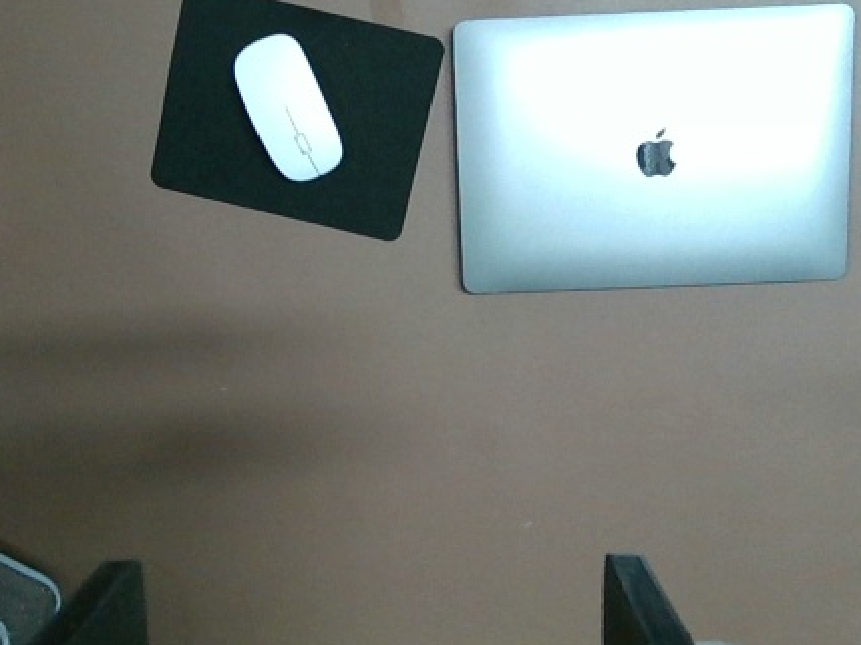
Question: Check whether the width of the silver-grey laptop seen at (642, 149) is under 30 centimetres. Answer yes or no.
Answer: Yes

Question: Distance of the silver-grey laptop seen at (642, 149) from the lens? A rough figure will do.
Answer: 60 centimetres

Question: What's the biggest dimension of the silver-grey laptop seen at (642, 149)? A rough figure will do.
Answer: 30 centimetres

